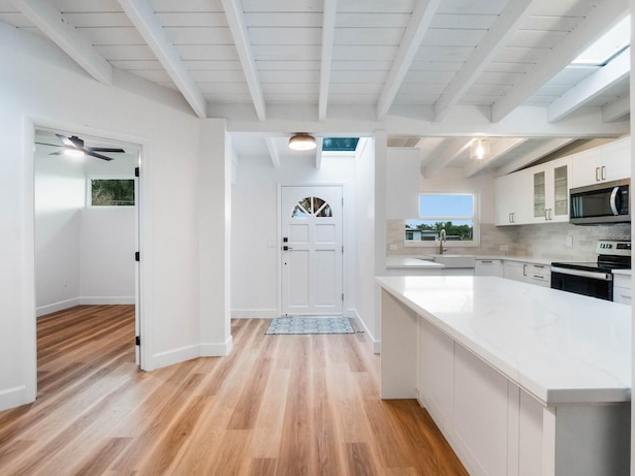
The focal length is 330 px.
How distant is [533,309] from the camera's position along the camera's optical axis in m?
1.27

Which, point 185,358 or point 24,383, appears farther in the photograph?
point 185,358

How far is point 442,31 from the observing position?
6.86 feet

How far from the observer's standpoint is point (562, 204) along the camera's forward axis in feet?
13.1

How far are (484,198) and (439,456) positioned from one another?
4.59 m

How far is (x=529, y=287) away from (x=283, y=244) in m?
3.37

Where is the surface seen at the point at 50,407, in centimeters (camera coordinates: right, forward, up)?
(-177, 217, -112)

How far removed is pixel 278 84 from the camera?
2.76 m

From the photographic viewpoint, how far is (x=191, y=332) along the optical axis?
3079mm

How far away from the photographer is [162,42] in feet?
6.85

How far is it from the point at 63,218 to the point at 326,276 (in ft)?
13.8

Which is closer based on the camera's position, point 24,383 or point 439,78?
point 24,383

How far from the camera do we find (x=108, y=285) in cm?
542

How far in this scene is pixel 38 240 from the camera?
15.5 ft

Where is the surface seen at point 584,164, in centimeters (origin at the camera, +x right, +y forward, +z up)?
(299, 366, 82)

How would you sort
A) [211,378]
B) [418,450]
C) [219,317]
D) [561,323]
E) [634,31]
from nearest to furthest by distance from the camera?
[634,31] → [561,323] → [418,450] → [211,378] → [219,317]

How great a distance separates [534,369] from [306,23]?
2130 mm

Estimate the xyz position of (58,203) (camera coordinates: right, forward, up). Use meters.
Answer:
(-3.98, 5.02, 0.53)

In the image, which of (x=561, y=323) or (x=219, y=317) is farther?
(x=219, y=317)

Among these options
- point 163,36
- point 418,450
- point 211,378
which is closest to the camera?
point 418,450

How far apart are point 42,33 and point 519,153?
5.41 metres

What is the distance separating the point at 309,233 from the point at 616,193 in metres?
3.41

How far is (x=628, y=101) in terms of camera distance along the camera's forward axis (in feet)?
9.93
